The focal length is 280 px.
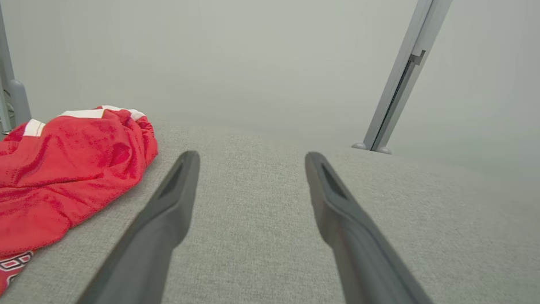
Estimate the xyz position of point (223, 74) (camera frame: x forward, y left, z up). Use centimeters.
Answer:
(69.7, 11.7, 19.5)

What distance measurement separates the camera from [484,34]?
0.617 meters

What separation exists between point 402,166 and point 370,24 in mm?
363

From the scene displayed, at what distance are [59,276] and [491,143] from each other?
3.065 ft

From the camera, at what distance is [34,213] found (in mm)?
218

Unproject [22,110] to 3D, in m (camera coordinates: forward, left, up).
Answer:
(0.774, 0.723, 0.119)

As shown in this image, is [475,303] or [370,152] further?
[370,152]

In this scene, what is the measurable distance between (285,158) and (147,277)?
327 mm

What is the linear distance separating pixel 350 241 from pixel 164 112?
2.494 feet

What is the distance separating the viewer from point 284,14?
24.33 inches

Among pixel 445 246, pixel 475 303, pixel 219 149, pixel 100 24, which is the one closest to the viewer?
pixel 475 303

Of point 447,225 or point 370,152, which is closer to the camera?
point 447,225

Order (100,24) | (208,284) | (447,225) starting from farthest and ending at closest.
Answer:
(100,24) → (447,225) → (208,284)

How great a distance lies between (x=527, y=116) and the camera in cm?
70.7

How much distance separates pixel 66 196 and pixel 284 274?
197 mm

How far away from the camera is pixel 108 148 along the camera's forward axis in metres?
0.278

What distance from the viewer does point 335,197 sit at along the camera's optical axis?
0.084 meters

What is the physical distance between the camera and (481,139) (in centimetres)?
74.8

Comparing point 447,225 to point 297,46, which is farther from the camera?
point 297,46

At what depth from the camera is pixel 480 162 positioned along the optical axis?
78.2 centimetres

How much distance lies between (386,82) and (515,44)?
0.952 feet

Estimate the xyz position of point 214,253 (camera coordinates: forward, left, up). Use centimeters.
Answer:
(23.1, 4.5, -8.3)

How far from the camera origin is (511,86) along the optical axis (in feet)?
2.203
